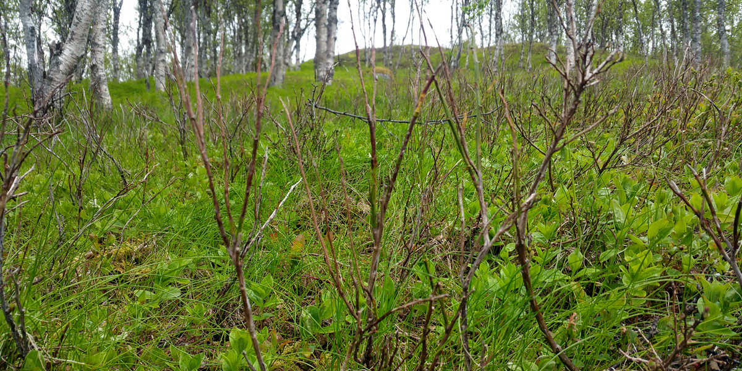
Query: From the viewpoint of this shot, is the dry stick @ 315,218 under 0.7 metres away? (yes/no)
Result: yes
